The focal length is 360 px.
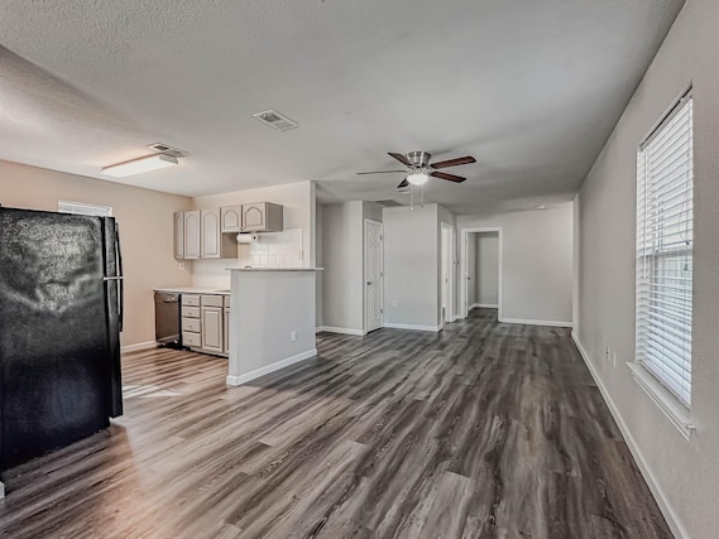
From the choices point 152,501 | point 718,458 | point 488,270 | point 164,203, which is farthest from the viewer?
point 488,270

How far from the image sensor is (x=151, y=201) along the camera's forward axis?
5.53 metres

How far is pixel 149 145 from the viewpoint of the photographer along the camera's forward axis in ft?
11.6

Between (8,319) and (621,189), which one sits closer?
(8,319)

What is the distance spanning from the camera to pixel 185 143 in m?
3.42

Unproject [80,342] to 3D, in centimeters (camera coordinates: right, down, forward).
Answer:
(-205, 54, 267)

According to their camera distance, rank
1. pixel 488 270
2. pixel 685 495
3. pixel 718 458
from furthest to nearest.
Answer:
pixel 488 270, pixel 685 495, pixel 718 458

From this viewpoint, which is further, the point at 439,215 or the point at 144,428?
the point at 439,215

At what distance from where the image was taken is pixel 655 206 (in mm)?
2059

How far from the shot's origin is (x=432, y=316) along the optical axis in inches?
264

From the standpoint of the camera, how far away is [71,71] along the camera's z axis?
2176 mm

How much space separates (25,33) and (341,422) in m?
3.01

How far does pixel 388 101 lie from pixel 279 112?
838 millimetres

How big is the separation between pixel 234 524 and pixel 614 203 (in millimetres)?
3484

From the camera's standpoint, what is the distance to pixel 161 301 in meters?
5.41

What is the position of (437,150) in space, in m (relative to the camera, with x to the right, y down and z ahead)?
(0.80, -1.20, 3.58)

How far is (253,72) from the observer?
85.0 inches

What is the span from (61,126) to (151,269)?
282cm

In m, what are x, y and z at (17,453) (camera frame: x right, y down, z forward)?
(-2.16, 1.17, 2.31)

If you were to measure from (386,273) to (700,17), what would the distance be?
5954mm

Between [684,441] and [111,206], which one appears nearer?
[684,441]

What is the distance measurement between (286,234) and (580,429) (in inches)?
161

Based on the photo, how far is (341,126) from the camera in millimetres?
2984
